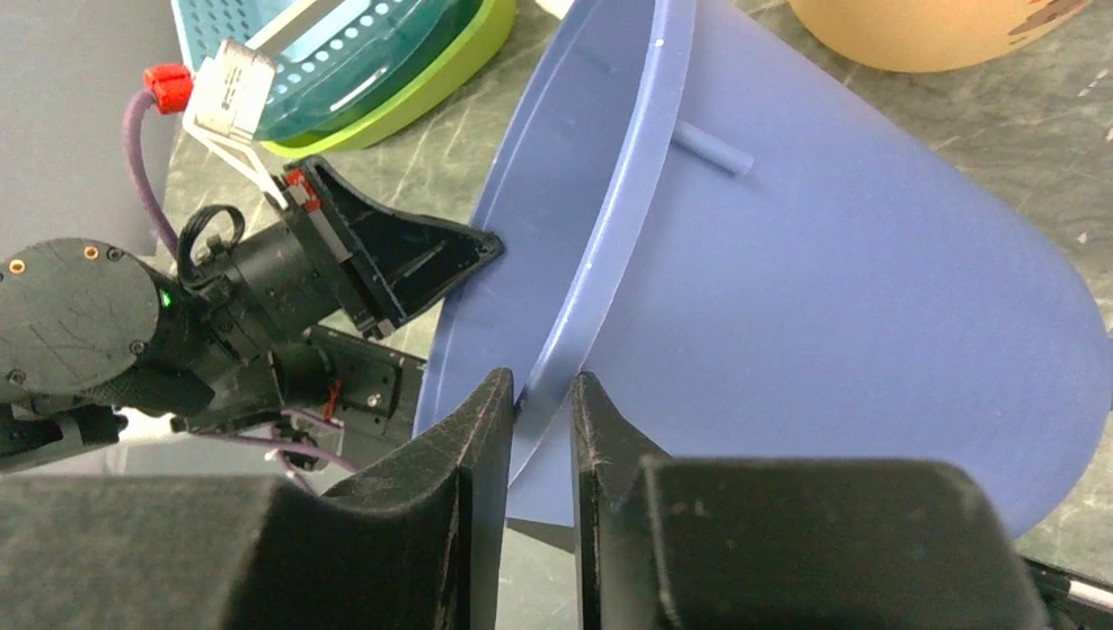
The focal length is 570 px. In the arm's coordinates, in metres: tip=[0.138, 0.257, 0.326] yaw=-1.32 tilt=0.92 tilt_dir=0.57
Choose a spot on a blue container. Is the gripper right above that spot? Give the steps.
Blue container: at (813, 307)
Where the gripper would land: (545, 383)
Error right in the image: about 0.064 m
Error up in the image: about 0.021 m
Image right, in the arm's axes = (cos(yaw), sin(yaw)) = (cos(-1.32), sin(-1.32)) = (0.248, -0.969)
Image up, in the arm's axes = (-sin(yaw), cos(yaw)) = (0.969, 0.248)
Move = error right * image right + error up * image up = 0.064 * (0.248, -0.969) + 0.021 * (0.969, 0.248) = (0.036, -0.057) m
Target = tip + move = (0.138, 0.257) + (0.036, -0.057) = (0.174, 0.200) m
Distance to move = sqrt(0.036^2 + (-0.057)^2) = 0.067 m
Lined up (within 0.02 m)? 0.067 >= 0.02, so no
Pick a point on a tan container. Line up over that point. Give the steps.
Tan container: at (902, 36)
Where the gripper would land: (545, 383)
Error right in the image: about 0.117 m
Error up in the image: about 0.185 m
Image right, in the arm's axes = (cos(yaw), sin(yaw)) = (cos(-1.32), sin(-1.32)) = (0.248, -0.969)
Image up, in the arm's axes = (-sin(yaw), cos(yaw)) = (0.969, 0.248)
Move = error right * image right + error up * image up = 0.117 * (0.248, -0.969) + 0.185 * (0.969, 0.248) = (0.208, -0.067) m
Target = tip + move = (0.138, 0.257) + (0.208, -0.067) = (0.346, 0.190) m
Distance to move = sqrt(0.208^2 + (-0.067)^2) = 0.219 m
Already lined up (within 0.02 m)? 0.219 >= 0.02, so no
